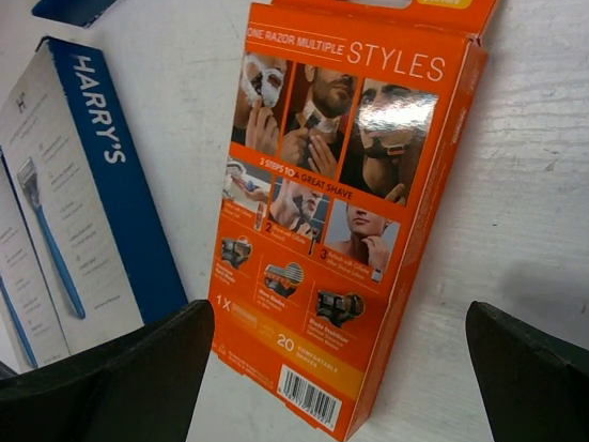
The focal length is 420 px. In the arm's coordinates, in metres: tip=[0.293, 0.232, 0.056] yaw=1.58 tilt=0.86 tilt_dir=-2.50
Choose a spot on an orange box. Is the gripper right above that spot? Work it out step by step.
Orange box: at (355, 94)
Where the gripper would land: (366, 288)
Offset right in the image ≈ -0.006 m
Offset up in the image ≈ 0.074 m
Image right, in the arm's axes = (cos(yaw), sin(yaw)) = (cos(1.58), sin(1.58)) = (-0.009, 1.000)
Image up, in the arm's axes = (-sin(yaw), cos(yaw)) = (-1.000, -0.009)
Move = offset right × image right + offset up × image up = -0.006 × (-0.009, 1.000) + 0.074 × (-1.000, -0.009) = (-0.074, -0.007) m
Target = tip + move = (0.293, 0.232) + (-0.074, -0.007) = (0.219, 0.225) m
Length of the move = √((-0.074)² + (-0.007)²) = 0.074 m
Lined up (within 0.02 m)? 0.074 ≥ 0.02, so no
